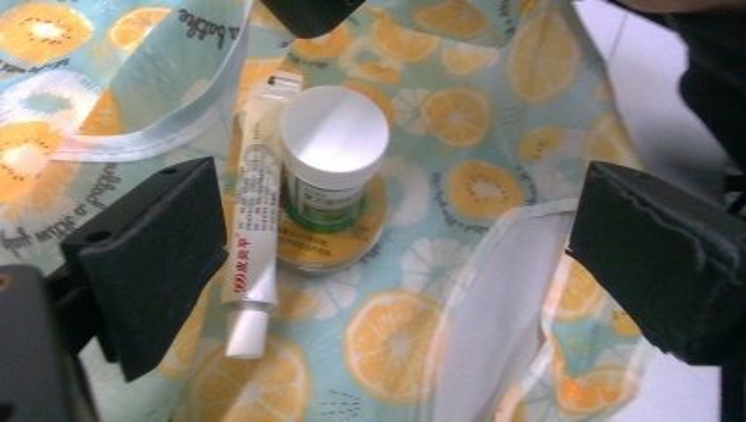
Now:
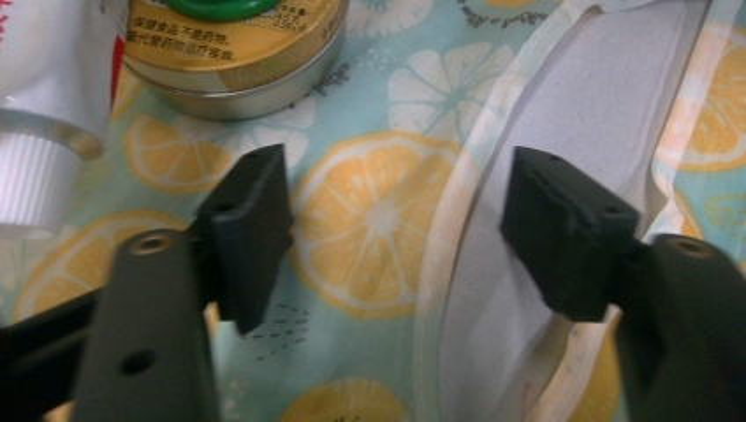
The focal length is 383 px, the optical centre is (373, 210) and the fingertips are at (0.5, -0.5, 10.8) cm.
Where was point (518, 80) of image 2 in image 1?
[473, 269]
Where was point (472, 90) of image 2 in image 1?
[448, 271]
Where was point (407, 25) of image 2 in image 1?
[412, 222]
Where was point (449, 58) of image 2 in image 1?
[435, 245]
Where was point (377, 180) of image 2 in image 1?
[395, 319]
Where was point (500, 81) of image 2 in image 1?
[464, 269]
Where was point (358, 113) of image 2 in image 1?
[384, 276]
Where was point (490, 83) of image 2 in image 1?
[458, 269]
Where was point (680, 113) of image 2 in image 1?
[555, 286]
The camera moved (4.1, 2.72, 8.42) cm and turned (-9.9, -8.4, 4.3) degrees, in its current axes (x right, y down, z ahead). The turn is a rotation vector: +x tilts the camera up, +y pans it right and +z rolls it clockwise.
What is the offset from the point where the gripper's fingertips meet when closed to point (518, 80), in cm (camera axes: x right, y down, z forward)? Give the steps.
Match in image 1: (473, 269)
Lens distortion: small
Without the rotation = (473, 269) rotated by (9.9, 8.4, -4.3) degrees = (536, 193)
Disparity in y = 193 - 80 = 113 px
Pixels from centre = 193 - 210 = -17 px
Depth = (focal length * move down - pixels from centre * move ahead) / disparity = (383 * 2.72 - (-17) * 8.42) / 113 = (1041.76 - (-143.14)) / 113 = 1184.9 / 113 = 10.5 cm
Right of the camera = (x - centre x) * depth / focal length = (518 - 373) * 10.5 / 383 = 4.0 cm
Down from the camera = (y - centre y) * depth / focal length = (80 - 210) * 10.5 / 383 = -3.6 cm
From the fingertips = (right, down, depth) - fingertips = (4.0, -3.6, 10.5) - (0.5, -0.5, 10.8) = (3.5, -3.1, -0.3) cm
Between the fingers? no
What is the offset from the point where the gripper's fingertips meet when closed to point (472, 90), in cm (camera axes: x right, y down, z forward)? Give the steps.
Match in image 1: (448, 271)
Lens distortion: small
Without the rotation = (448, 271) rotated by (9.9, 8.4, -4.3) degrees = (509, 197)
Disparity in y = 197 - 90 = 107 px
Pixels from centre = 197 - 210 = -13 px
Depth = (focal length * move down - pixels from centre * move ahead) / disparity = (383 * 2.72 - (-13) * 8.42) / 107 = (1041.76 - (-109.46)) / 107 = 1151.22 / 107 = 10.8 cm
Right of the camera = (x - centre x) * depth / focal length = (472 - 373) * 10.8 / 383 = 2.8 cm
Down from the camera = (y - centre y) * depth / focal length = (90 - 210) * 10.8 / 383 = -3.4 cm
From the fingertips = (right, down, depth) - fingertips = (2.8, -3.4, 10.8) - (0.5, -0.5, 10.8) = (2.3, -2.9, 0.0) cm
Between the fingers? no
